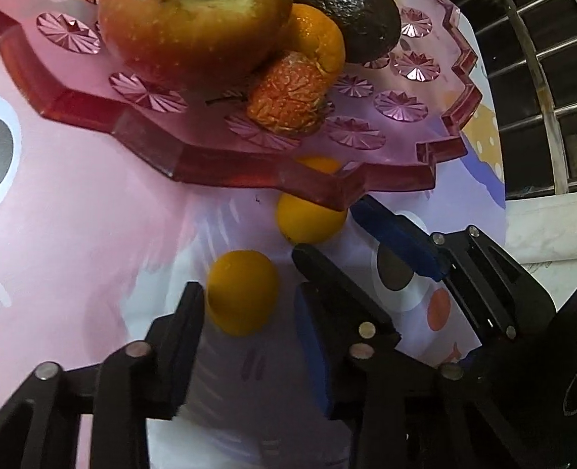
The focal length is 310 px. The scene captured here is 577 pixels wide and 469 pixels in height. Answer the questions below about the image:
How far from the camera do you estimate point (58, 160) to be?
10.8 cm

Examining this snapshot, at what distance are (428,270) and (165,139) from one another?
0.133 meters

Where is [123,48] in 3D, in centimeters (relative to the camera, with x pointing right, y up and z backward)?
(-4.5, 5.2, -6.7)

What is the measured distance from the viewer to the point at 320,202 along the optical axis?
85 millimetres

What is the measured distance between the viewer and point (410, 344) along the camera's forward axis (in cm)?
20.2

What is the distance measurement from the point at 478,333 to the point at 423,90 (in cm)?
13.1

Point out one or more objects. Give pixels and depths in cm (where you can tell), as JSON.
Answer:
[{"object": "apple", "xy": [191, 2], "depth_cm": 6.2}, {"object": "pink glass plate", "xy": [196, 162]}, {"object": "avocado", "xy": [348, 7], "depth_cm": 12.0}]

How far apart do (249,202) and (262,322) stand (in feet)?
0.188

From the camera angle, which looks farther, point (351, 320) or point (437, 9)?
point (437, 9)

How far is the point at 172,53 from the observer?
6.8cm

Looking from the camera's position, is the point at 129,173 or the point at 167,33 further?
the point at 129,173

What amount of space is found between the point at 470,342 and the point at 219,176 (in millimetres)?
282

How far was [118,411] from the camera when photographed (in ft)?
0.173

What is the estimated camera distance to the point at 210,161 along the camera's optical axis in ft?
0.233

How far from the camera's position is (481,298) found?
12.8 cm

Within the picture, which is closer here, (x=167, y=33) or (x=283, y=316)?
(x=167, y=33)

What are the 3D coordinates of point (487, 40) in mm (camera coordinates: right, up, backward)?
(416, 367, -436)

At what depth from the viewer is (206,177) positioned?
0.070 m
